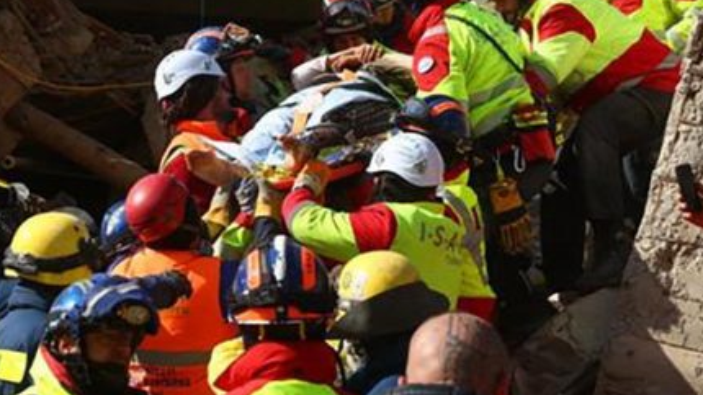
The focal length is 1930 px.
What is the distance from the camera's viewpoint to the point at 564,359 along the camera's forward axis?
8.28 meters

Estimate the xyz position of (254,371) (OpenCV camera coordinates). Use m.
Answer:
(-0.24, 0.43, 4.79)

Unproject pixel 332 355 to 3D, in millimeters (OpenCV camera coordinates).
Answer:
(-49, 408, 4985)

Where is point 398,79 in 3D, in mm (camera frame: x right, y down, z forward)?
(227, -578, 9386)

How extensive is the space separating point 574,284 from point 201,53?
6.81 feet

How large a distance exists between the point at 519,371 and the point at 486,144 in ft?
3.69

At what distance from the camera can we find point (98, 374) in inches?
213

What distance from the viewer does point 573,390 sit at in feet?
26.8

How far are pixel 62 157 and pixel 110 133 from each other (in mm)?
521

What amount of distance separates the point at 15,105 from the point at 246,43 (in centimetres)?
164

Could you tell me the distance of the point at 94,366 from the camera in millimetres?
5394

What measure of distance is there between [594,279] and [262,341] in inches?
167

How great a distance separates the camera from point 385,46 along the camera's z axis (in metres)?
9.83

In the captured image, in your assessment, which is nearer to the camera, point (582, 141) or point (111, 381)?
point (111, 381)

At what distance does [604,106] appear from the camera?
912 cm

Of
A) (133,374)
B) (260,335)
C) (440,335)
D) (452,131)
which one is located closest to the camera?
(440,335)

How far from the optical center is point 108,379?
542 centimetres

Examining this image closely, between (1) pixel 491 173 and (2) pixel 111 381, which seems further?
(1) pixel 491 173

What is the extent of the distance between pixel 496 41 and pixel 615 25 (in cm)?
71

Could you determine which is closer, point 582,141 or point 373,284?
point 373,284

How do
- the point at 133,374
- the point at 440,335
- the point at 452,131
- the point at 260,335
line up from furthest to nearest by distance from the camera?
the point at 452,131 > the point at 133,374 > the point at 260,335 > the point at 440,335

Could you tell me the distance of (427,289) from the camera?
5.67 meters

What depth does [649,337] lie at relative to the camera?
793 centimetres
